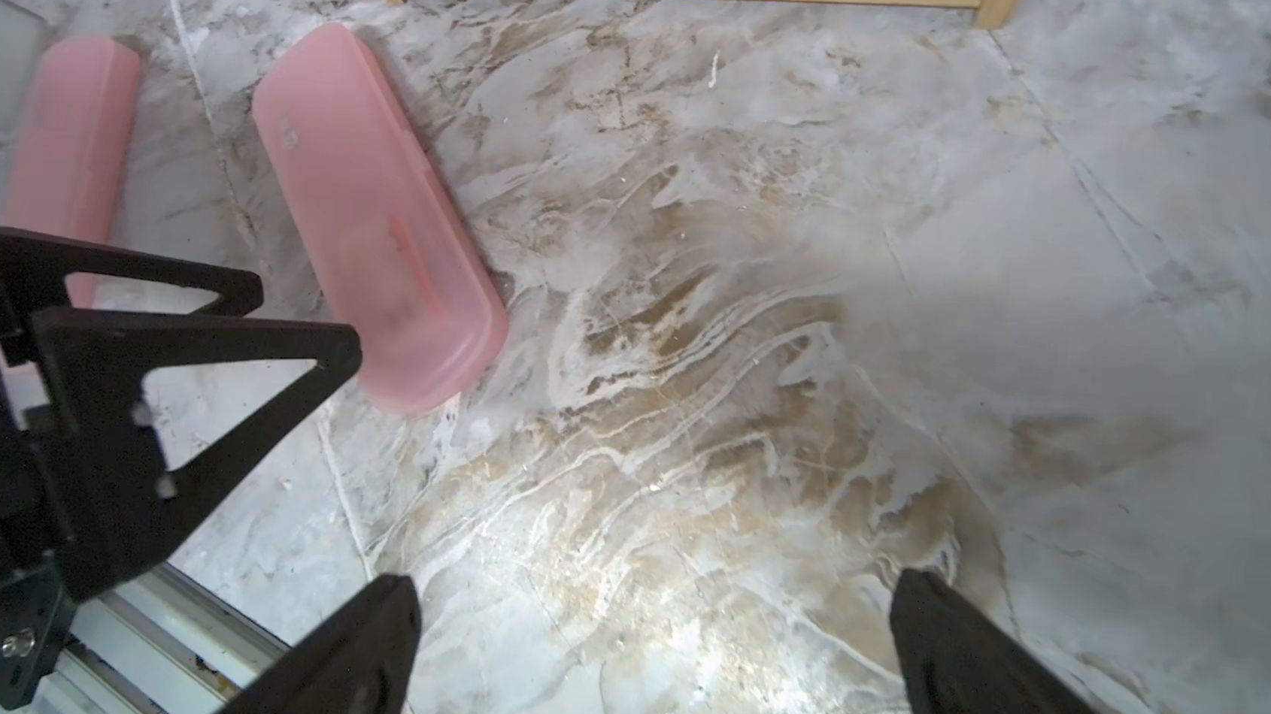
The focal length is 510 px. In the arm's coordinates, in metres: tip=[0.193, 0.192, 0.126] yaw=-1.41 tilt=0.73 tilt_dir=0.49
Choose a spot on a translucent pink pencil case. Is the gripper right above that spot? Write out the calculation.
Translucent pink pencil case: pixel (400, 270)
Where the gripper would land: (742, 513)
Offset right in the image: about -0.162 m
Offset up in the image: about 0.101 m
Image right, in the arm's axes = (cos(yaw), sin(yaw)) = (cos(-1.41), sin(-1.41)) = (0.160, -0.987)
Image up, in the arm's axes = (-sin(yaw), cos(yaw)) = (0.987, 0.160)
Move = offset right * image right + offset up * image up = -0.162 * (0.160, -0.987) + 0.101 * (0.987, 0.160) = (0.074, 0.176) m
Goal = tip + move = (0.193, 0.192) + (0.074, 0.176) = (0.267, 0.368) m
Distance to move = sqrt(0.074^2 + 0.176^2) = 0.191 m
Lined up (within 0.02 m)? 0.191 >= 0.02, so no
